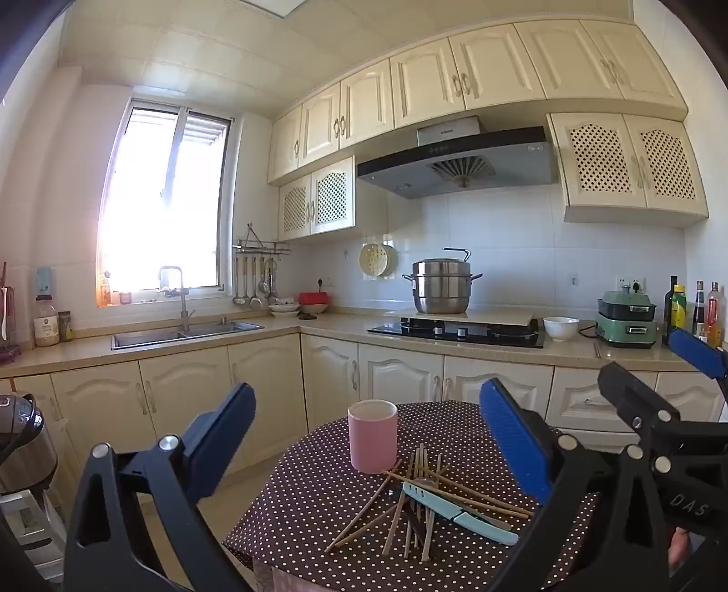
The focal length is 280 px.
Can you tell me whether the spot at <550, 264> or the spot at <277, 251> is closer to the camera?
The spot at <550, 264>.
depth check: the spot at <212, 222> vs the spot at <223, 511>, which is farther
The spot at <212, 222>.
the spot at <137, 300> vs the spot at <588, 288>, which is further away
The spot at <137, 300>.
Range to the spot at <396, 127>?
46.0 inches.
Please compute the straight-line distance between the spot at <137, 300> and the spot at <588, 288>.
95.6 inches.
Estimate the real-world distance between the spot at <277, 251> and the spot at <223, 511>.
67.9 inches.
what is distance between the spot at <212, 222> and the spot at <396, 127>
53.1 inches.
